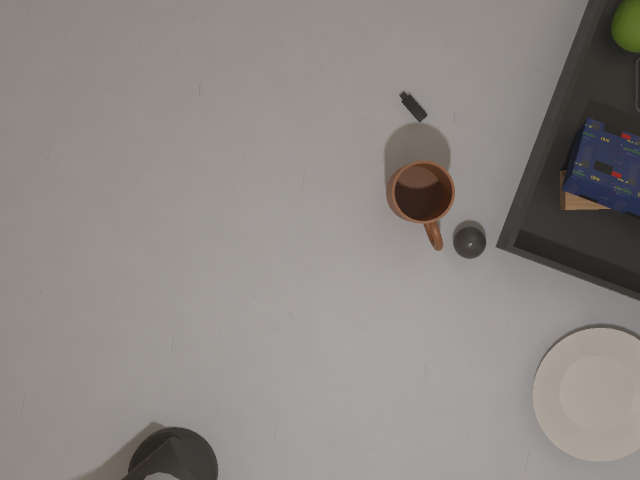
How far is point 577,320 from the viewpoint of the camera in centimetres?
134.3

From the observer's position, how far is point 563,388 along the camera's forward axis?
1.342m

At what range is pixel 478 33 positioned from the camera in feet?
4.366

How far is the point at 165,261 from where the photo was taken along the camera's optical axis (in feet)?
4.400

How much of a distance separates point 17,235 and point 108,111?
0.189 metres

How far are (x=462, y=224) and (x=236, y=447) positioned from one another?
0.392 metres

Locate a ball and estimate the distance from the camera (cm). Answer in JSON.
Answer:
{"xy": [469, 242], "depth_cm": 130.0}

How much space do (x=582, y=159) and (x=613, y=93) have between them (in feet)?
0.433

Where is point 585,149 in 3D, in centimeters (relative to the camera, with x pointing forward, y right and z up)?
(125.6, 30.6, 10.4)

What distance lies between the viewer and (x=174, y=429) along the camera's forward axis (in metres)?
1.331

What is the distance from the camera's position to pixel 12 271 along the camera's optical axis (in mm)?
1342

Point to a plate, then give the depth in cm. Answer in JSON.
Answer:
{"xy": [591, 394], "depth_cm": 134.2}

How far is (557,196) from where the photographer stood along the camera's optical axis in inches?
52.55

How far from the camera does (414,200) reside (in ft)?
4.377

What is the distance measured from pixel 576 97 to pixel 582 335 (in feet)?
0.951

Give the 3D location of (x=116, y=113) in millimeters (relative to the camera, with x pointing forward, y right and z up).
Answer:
(1335, -249, 155)
